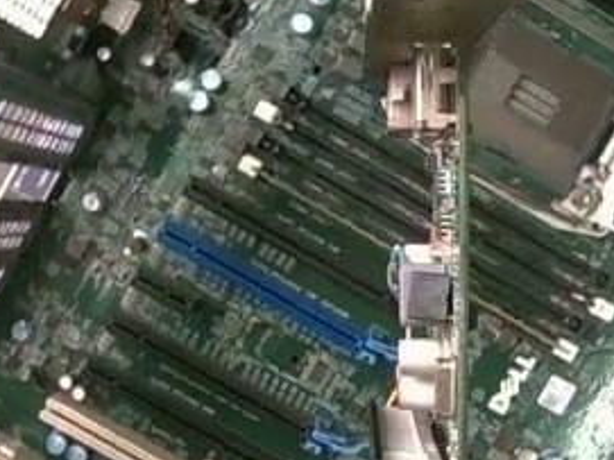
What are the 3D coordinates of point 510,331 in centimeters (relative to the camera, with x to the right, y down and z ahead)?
(8.1, 4.0, 34.7)

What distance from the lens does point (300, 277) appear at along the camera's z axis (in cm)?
35.1

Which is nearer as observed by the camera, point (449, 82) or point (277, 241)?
point (449, 82)

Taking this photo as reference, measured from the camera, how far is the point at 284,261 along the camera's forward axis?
1.153 ft

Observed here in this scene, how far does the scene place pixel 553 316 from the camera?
34.3 centimetres

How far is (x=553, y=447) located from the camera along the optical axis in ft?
1.141

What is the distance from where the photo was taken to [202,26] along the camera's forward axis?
35.2cm

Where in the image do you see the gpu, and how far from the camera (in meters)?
[424, 402], 0.153 meters

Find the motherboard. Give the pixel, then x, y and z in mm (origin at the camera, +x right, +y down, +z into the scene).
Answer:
(209, 150), at (-37, -30, 353)

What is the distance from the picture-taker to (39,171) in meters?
0.323

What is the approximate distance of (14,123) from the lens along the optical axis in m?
0.280

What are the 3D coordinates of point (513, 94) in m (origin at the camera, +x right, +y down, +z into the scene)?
(0.081, -0.053, 0.346)

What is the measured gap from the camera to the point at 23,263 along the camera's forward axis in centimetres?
35.8

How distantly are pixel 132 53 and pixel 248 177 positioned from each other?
0.065 m

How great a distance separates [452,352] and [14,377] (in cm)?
25.6

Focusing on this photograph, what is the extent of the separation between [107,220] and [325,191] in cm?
8.6

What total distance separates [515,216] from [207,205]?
0.391ft
